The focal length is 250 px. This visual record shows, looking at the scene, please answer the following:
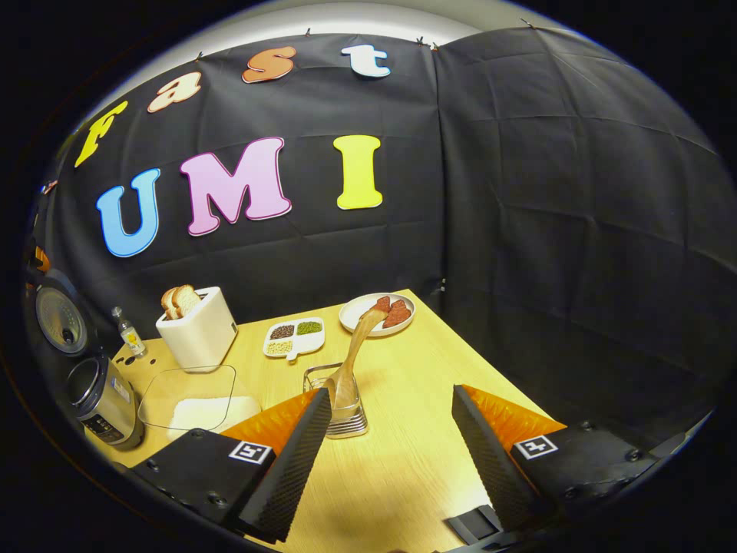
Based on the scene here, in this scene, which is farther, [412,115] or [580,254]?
[412,115]

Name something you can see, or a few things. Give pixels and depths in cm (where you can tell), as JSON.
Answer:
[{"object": "wooden spoon", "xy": [354, 353], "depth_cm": 33.6}, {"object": "toaster", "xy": [198, 330], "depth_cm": 44.5}, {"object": "wire chopstick holder", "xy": [346, 414]}]

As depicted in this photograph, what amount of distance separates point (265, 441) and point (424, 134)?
1075 mm

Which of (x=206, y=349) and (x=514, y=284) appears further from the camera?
(x=514, y=284)

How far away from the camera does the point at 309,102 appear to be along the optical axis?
63.6 centimetres

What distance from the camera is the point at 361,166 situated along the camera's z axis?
0.781 metres

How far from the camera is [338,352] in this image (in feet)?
1.708

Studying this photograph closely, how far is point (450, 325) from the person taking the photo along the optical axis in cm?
105.5

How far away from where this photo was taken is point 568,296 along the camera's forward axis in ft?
1.859

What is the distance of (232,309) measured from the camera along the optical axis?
0.771 meters

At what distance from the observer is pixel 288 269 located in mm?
806

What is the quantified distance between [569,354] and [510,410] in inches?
31.08

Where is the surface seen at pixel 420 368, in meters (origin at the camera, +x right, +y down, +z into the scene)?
(0.097, 0.198, 0.432)

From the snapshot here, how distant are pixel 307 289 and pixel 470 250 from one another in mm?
628

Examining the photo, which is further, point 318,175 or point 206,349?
point 318,175

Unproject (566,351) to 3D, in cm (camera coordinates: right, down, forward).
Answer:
(64.8, 27.8, 57.8)

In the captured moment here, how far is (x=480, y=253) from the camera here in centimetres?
84.3

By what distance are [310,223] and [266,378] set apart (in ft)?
1.816
